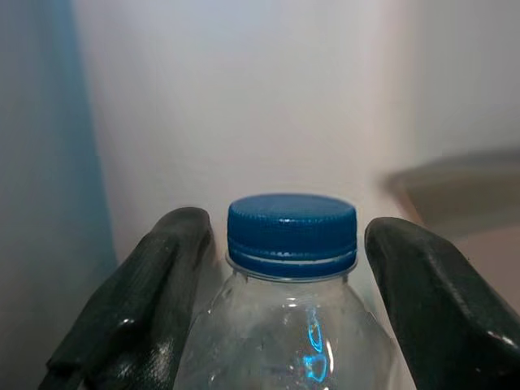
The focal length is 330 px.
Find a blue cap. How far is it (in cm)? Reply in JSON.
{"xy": [293, 236], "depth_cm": 7.6}
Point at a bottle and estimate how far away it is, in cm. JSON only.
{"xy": [286, 325], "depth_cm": 8.1}
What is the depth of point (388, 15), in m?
0.118
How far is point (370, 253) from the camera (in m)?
0.091
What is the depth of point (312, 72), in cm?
11.8
